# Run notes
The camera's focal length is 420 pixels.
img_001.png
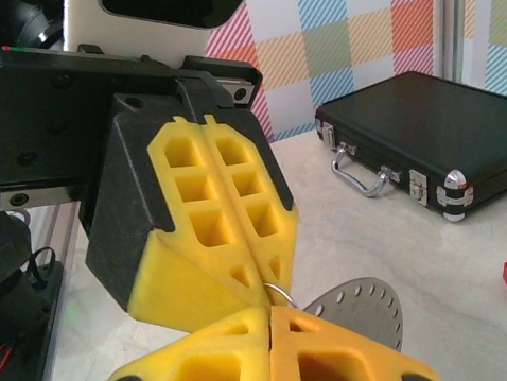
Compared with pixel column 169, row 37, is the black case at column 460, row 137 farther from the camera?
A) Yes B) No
A) Yes
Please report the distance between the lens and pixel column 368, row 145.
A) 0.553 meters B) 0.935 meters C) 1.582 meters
A) 0.553 meters
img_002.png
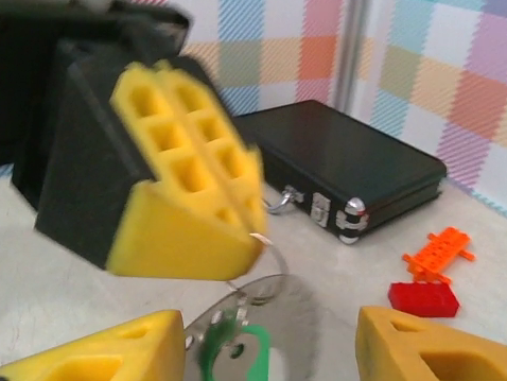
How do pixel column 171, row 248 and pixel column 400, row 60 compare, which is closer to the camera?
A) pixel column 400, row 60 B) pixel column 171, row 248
B) pixel column 171, row 248
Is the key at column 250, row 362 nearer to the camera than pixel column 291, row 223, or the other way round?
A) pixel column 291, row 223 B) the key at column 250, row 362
B) the key at column 250, row 362
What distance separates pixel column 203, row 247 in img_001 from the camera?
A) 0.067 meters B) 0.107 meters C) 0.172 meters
B) 0.107 meters
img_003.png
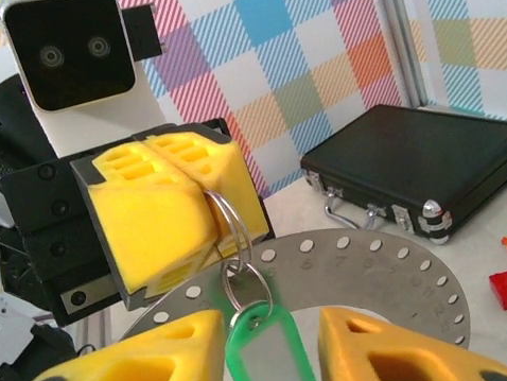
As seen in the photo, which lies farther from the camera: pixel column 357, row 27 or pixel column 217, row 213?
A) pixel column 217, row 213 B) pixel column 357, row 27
B) pixel column 357, row 27
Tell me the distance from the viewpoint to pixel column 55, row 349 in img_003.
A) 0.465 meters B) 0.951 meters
A) 0.465 meters
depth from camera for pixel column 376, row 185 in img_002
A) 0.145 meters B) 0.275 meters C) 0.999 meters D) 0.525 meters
D) 0.525 meters
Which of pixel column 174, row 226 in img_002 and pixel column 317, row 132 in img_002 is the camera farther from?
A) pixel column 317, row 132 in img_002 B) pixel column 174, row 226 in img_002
A) pixel column 317, row 132 in img_002
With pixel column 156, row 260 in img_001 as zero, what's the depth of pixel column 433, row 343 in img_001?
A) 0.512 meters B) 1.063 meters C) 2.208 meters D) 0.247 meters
D) 0.247 meters
